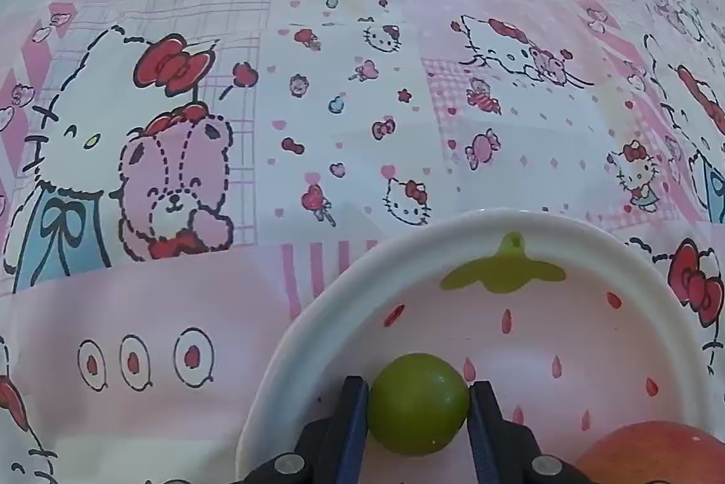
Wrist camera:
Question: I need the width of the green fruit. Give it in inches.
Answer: approx. 1.2 inches

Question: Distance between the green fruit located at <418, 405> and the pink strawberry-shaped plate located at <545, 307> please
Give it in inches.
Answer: approx. 2.8 inches

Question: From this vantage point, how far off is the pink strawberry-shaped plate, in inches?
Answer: approx. 5.9 inches

